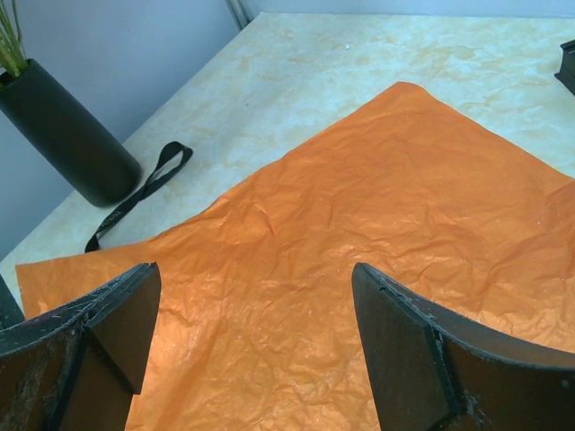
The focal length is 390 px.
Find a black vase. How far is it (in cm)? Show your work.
Pixel: (60, 127)
Opposite edges: (44, 156), (88, 111)
Size in the image = √((88 - 44)² + (156 - 111)²) = 63 px
Actual size ≈ 8.6 cm
Depth = focal length · actual size / size in the image = 390 · 8.6 / 63 = 53.2 cm
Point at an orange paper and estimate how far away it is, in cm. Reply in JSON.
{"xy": [407, 193], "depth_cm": 40.8}
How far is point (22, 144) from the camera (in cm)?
65.2
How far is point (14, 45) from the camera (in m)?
0.455
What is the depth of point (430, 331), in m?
0.083
